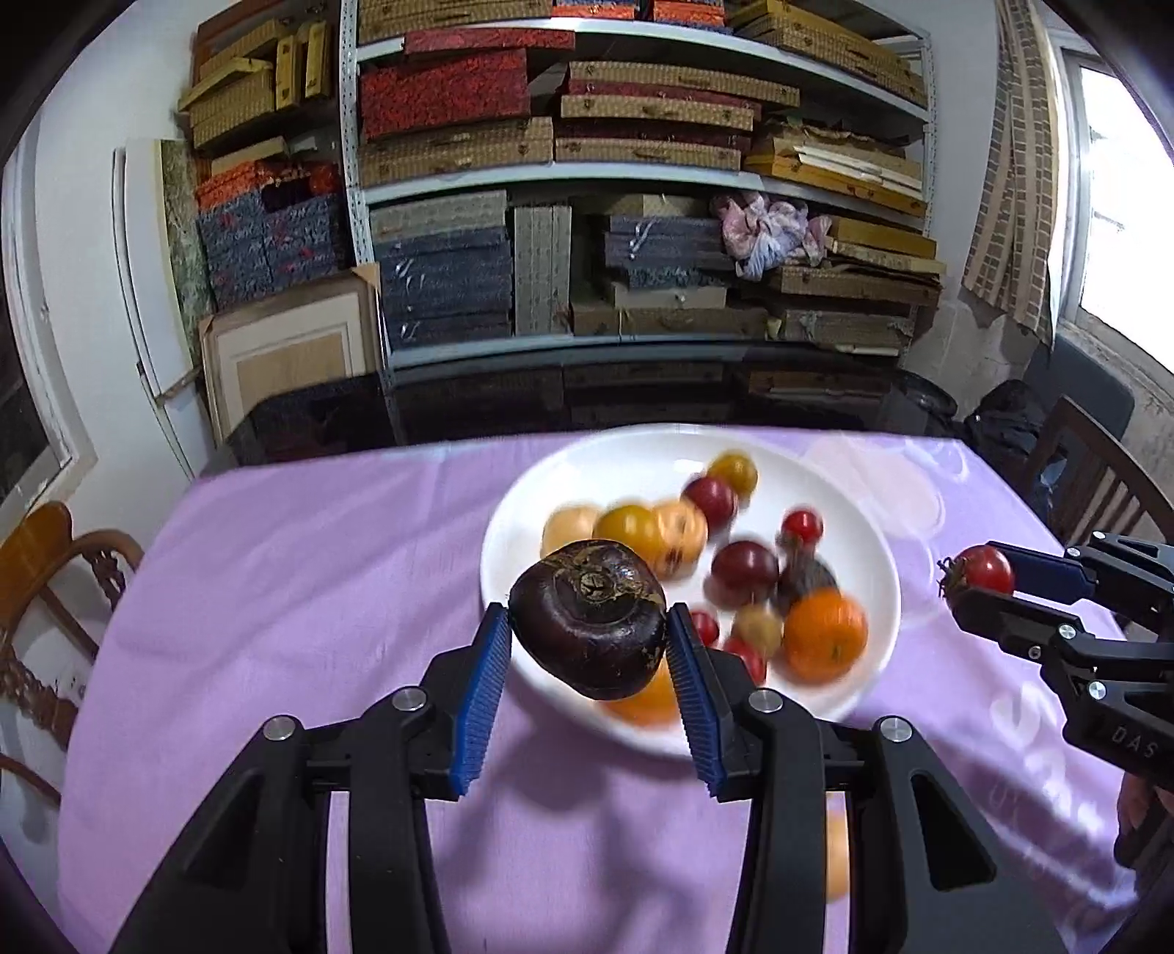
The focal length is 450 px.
To find the orange fruit at <825, 634> in the image after spotting the dark brown fruit at <588, 607>, should I look left or right?
right
If the camera had to face the orange fruit at <825, 634> squarely, which way would it rotate, right or left?
right
With a depth crop keeping only points farther than some threshold, which of the orange fruit at <825, 634> or the dark brown fruit at <588, 607> could be kept while the other is removed?
the orange fruit
